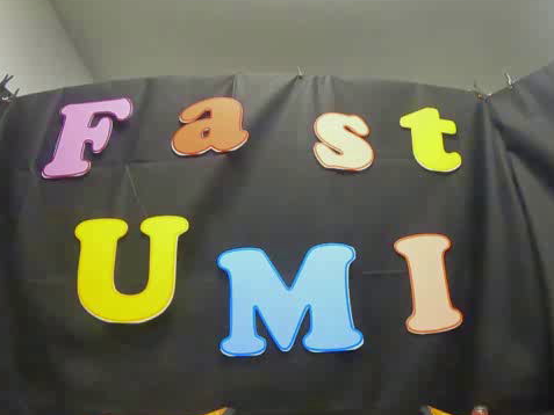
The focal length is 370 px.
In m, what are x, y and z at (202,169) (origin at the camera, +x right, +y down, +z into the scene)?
(-0.199, -0.118, 0.983)

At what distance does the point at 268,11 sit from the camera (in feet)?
5.122

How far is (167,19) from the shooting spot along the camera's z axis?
5.358 feet

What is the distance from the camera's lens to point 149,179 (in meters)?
0.967

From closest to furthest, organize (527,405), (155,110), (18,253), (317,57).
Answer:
(527,405)
(18,253)
(155,110)
(317,57)

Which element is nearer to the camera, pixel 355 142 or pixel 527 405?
pixel 527 405

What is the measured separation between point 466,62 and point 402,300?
4.699 ft

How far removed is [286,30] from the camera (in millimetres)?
1637

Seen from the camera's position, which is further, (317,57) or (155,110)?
(317,57)

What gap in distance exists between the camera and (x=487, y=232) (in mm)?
894

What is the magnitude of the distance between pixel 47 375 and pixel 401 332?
910 millimetres

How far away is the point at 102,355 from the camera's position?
2.474 ft

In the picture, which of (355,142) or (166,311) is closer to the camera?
(166,311)

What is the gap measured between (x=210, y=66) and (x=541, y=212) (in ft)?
5.577

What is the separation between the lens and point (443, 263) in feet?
2.906

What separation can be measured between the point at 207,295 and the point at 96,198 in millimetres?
431

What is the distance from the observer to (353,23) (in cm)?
155.9

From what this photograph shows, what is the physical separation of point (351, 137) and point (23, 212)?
98.1cm

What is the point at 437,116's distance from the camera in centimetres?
109.1

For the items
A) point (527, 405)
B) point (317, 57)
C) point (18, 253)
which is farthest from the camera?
point (317, 57)

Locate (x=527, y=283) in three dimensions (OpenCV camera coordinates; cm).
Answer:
(64.2, 20.9, 78.8)

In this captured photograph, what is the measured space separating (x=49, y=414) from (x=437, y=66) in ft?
6.920

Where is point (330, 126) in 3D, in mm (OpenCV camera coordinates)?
(148, -273, 1064)
